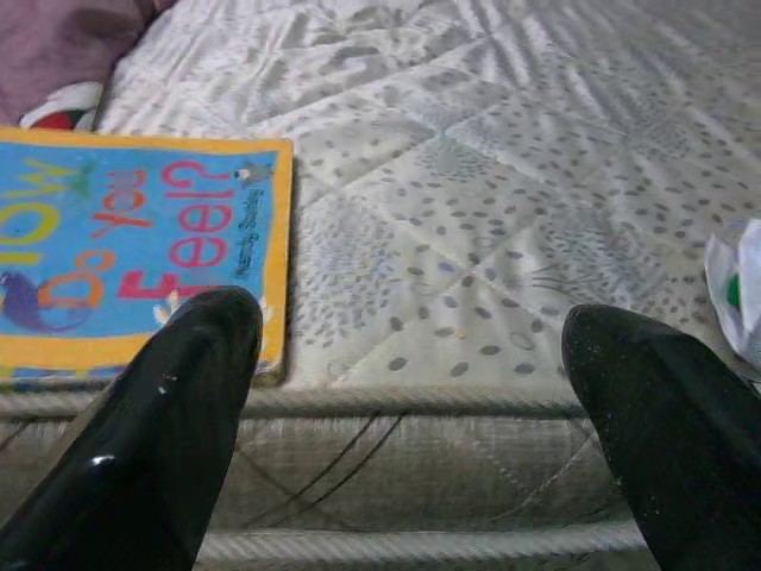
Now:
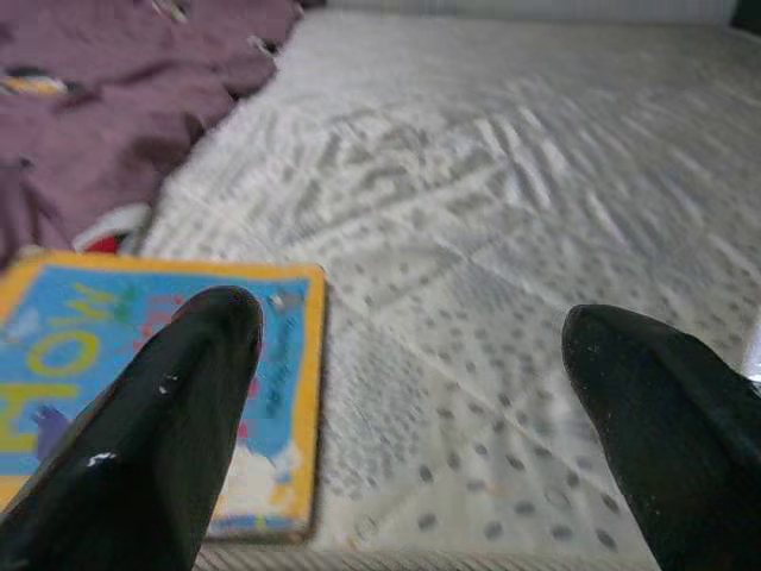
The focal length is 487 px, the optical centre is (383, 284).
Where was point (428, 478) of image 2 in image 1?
[398, 327]
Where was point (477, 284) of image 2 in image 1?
[450, 157]
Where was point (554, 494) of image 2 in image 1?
[519, 338]
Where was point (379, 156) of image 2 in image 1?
[350, 36]
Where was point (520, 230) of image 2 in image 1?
[496, 105]
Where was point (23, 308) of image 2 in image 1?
out of view
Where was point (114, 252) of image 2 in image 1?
[69, 130]
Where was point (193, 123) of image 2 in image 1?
[145, 3]
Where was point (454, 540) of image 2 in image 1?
[422, 378]
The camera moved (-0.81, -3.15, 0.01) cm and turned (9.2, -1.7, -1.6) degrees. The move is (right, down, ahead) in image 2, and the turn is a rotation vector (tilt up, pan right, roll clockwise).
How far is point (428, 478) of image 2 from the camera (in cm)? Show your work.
Same point in image 1: (398, 327)
Lens distortion: small
Corrected for the turn = (398, 327) rotated by (-9.2, 1.7, 1.6) degrees = (411, 408)
Parallax in y = 408 - 478 = -70 px
Pixels from centre = 408 - 284 = 124 px
Depth = (focal length * move down - pixels from centre * move ahead) / parallax = (487 * (-3.15) - 124 * 0.01) / (-70) = (-1534.05 - 1.24) / (-70) = -1535.29 / (-70) = 21.9 cm
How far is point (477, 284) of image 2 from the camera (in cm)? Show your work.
Same point in image 1: (450, 157)
Lens distortion: small
Corrected for the turn = (450, 157) rotated by (-9.2, 1.7, 1.6) degrees = (465, 239)
Parallax in y = 239 - 284 = -45 px
Pixels from centre = 239 - 284 = -45 px
Depth = (focal length * move down - pixels from centre * move ahead) / parallax = (487 * (-3.15) - (-45) * 0.01) / (-45) = (-1534.05 - (-0.45)) / (-45) = -1533.6 / (-45) = 34.1 cm
